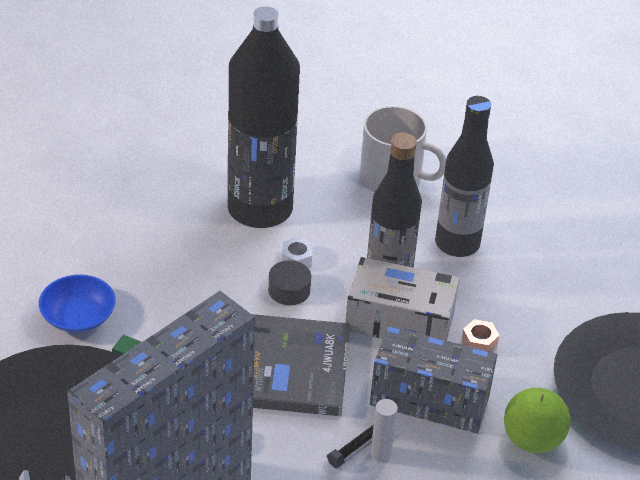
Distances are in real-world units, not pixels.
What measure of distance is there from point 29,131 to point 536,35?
78.9cm

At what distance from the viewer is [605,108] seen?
87.77 inches

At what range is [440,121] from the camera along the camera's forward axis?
86.17 inches

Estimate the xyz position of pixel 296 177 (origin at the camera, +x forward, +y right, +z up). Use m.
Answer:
(2.086, -0.032, 0.085)

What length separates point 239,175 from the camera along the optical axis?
1958mm

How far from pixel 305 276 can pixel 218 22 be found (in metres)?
0.586

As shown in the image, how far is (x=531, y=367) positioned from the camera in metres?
1.854

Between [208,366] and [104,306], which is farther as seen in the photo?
[104,306]

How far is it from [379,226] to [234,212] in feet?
0.792

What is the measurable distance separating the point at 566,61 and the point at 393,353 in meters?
0.740

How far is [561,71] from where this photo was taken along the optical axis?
228.9 cm

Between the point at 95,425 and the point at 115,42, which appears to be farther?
the point at 115,42

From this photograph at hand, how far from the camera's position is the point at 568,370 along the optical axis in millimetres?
1836

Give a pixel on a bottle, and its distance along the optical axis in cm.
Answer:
[396, 207], 183.0 cm

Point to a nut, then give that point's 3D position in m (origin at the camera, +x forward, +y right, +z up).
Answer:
(298, 248), at (1.972, -0.028, -0.011)

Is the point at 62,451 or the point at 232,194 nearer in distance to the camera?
the point at 62,451

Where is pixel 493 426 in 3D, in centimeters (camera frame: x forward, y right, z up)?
(178.4, 20.3, -21.8)

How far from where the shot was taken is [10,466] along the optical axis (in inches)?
67.04

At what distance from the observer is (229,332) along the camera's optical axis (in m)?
1.503
